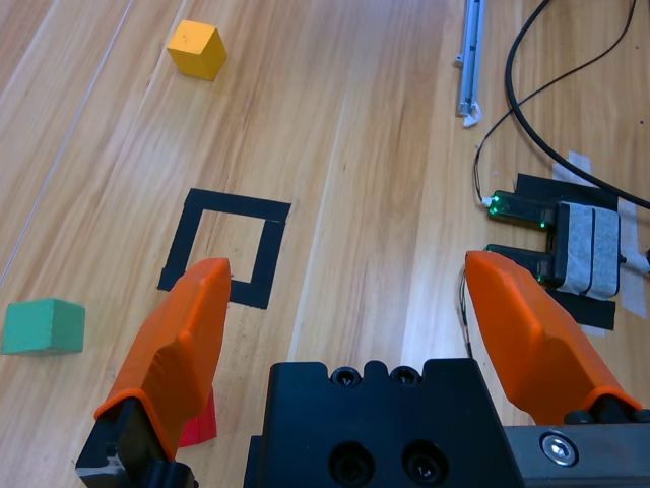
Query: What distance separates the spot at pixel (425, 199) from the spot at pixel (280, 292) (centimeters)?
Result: Looks like 15.6 centimeters.
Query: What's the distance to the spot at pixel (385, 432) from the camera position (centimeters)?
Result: Roughly 6.8 centimeters.
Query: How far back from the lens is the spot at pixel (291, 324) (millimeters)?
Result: Approximately 340 millimeters.
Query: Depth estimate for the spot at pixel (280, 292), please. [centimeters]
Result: It's about 35.0 centimeters away.
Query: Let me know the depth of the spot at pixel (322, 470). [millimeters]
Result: Approximately 62 millimeters.
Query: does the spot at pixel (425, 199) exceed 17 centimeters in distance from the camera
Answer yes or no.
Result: Yes.
